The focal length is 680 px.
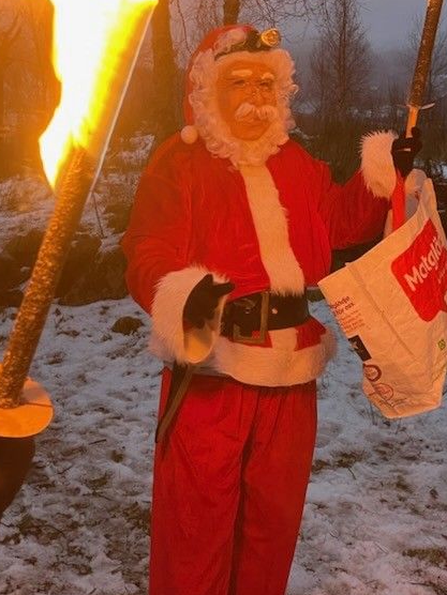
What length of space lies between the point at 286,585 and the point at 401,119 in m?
13.5

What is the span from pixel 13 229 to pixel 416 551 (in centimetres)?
747

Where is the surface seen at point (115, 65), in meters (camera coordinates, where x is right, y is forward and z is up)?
(-0.15, 0.91, 0.32)

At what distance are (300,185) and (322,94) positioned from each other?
40.5 metres

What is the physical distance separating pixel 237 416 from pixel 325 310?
215 inches

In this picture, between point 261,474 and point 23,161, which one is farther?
point 23,161

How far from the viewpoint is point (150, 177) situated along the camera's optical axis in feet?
8.54

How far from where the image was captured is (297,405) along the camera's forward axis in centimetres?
273

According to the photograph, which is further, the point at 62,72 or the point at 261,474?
the point at 261,474

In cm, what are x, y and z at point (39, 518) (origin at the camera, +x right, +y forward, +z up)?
(-109, 409, -129)

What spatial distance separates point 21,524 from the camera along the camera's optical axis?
158 inches

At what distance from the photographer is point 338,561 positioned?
3686mm

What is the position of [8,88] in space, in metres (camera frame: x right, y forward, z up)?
(-11.55, 34.86, 11.22)

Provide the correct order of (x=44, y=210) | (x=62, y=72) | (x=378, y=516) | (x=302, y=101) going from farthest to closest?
(x=302, y=101)
(x=44, y=210)
(x=378, y=516)
(x=62, y=72)

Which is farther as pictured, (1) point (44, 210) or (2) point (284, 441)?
(1) point (44, 210)

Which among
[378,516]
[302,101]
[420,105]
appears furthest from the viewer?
[302,101]

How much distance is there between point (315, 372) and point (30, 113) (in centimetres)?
2776

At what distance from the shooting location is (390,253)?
2.41 m

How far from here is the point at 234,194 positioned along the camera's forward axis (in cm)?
266

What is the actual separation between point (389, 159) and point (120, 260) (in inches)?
238

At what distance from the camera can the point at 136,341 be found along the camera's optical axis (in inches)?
283

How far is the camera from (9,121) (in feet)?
92.7

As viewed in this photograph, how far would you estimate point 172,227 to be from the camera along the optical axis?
2.54 metres
